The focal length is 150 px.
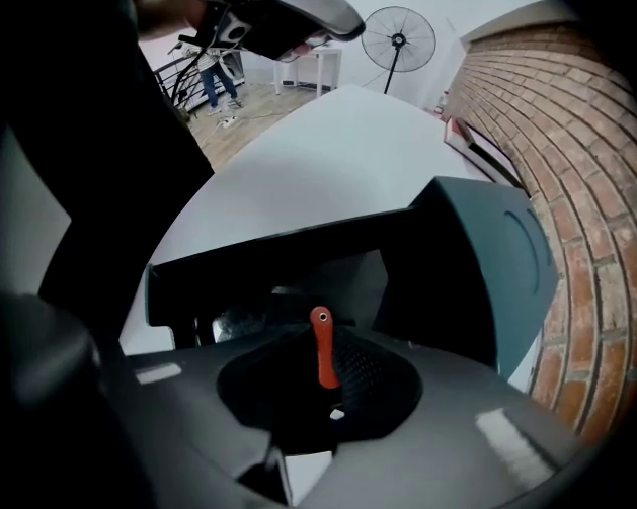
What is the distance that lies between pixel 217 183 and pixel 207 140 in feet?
6.489

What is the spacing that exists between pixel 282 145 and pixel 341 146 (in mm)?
82

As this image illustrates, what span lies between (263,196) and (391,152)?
193 millimetres

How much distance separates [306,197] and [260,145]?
11.7 centimetres

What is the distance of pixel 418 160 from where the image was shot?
188 millimetres

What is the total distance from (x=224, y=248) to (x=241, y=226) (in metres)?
0.061

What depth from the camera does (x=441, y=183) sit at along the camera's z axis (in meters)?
0.081

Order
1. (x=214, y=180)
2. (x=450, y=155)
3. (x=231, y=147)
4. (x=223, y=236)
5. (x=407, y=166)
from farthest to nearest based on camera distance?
1. (x=231, y=147)
2. (x=450, y=155)
3. (x=407, y=166)
4. (x=214, y=180)
5. (x=223, y=236)

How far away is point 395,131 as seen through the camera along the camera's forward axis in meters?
0.212

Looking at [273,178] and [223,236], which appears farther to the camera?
[273,178]

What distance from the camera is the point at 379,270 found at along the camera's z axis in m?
0.145

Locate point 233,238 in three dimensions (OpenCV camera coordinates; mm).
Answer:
(-80, -15, 133)

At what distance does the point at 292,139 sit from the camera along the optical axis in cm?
18.3

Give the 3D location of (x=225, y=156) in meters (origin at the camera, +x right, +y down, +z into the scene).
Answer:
(-0.881, -0.910, 1.156)

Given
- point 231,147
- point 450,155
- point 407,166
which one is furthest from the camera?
point 231,147

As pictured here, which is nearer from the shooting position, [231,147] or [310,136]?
[310,136]

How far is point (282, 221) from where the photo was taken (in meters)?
0.141

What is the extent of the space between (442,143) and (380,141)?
0.572ft

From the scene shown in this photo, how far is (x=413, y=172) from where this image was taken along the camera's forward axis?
17.7 centimetres

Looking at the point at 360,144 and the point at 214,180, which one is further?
the point at 360,144

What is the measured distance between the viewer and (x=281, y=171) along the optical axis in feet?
0.529

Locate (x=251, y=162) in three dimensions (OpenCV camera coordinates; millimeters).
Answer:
(-84, -114, 165)

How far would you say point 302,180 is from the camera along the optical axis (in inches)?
6.21
